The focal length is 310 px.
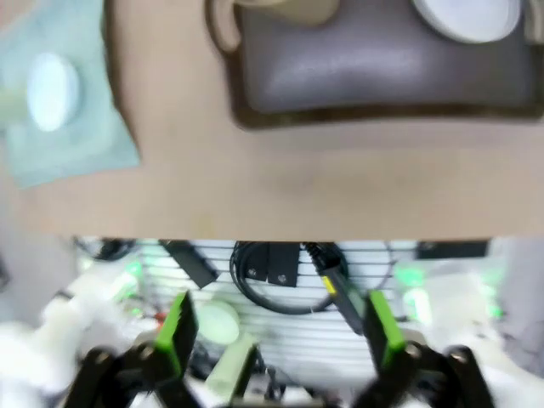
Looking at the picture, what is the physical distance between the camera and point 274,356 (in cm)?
73.2

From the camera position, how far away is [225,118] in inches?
14.86

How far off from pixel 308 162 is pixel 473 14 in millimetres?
265

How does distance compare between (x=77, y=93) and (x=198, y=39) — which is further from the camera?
(x=77, y=93)

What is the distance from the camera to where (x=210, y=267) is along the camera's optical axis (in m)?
0.66

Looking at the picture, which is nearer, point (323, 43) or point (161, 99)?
point (323, 43)

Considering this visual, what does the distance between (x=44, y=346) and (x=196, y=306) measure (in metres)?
0.38

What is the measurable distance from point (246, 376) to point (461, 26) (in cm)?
64.7

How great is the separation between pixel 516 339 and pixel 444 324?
0.38 m

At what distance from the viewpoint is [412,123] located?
32.4cm

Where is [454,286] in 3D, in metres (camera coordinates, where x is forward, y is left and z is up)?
(0.479, -0.326, -0.136)

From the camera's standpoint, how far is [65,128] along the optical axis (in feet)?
1.44

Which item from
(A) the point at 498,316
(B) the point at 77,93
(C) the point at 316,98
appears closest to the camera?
(C) the point at 316,98

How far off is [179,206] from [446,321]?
460mm

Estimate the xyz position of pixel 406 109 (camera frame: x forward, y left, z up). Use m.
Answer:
(0.310, -0.149, 0.113)

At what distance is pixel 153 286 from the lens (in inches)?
28.99

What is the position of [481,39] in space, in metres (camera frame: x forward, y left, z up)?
(0.218, -0.203, 0.166)

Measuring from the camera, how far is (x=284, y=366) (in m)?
0.74

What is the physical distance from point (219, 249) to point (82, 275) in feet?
1.25

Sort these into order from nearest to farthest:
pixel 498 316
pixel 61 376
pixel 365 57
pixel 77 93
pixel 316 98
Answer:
pixel 365 57 < pixel 316 98 < pixel 77 93 < pixel 61 376 < pixel 498 316

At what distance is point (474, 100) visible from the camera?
290mm

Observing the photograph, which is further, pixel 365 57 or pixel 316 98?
pixel 316 98

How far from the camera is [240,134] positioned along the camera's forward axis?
0.38 meters
